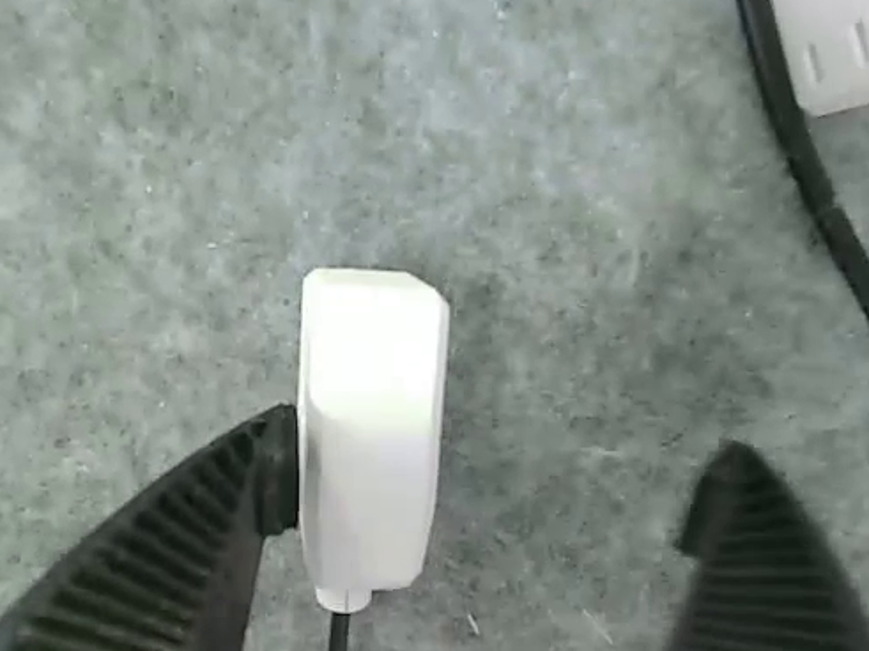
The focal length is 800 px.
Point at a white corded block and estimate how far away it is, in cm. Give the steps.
Location: (372, 414)
Opposite edges: (298, 438), (439, 445)
Apparent span = sqrt((439 - 298)**2 + (445 - 438)**2) = 141 px
True span ~ 2.2 cm
Depth = focal length * true span / apparent span = 800 * 2.2 / 141 = 12.5 cm
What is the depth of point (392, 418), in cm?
12.1
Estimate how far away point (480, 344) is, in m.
0.155
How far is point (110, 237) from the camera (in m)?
0.148
